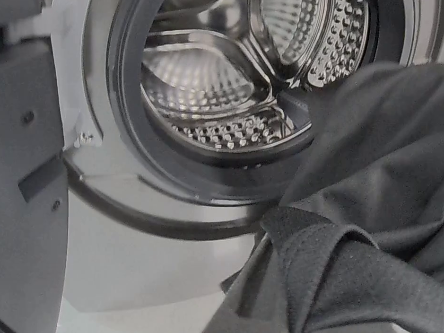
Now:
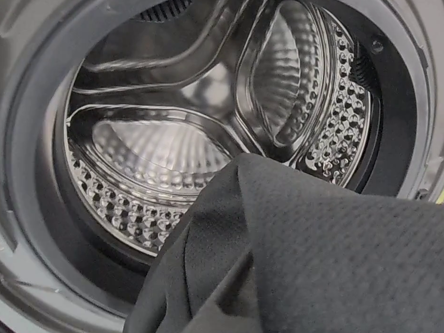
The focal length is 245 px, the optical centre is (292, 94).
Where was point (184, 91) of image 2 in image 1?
[199, 16]
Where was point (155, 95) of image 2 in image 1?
[171, 22]
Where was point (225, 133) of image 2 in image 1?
[241, 53]
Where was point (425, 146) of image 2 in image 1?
[411, 47]
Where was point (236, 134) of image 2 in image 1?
[250, 53]
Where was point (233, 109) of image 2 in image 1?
[247, 30]
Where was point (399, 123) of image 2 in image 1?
[391, 28]
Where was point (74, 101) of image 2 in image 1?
hidden
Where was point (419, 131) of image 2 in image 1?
[406, 34]
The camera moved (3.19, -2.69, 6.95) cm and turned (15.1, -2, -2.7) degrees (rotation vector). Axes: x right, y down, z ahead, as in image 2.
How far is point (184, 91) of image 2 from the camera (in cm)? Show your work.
Match in image 1: (199, 16)
Lens distortion: too large to triangulate
Estimated depth ≈ 38.3 cm
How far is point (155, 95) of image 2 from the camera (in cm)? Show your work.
Match in image 1: (171, 22)
Lens distortion: too large to triangulate
Estimated depth ≈ 36.8 cm
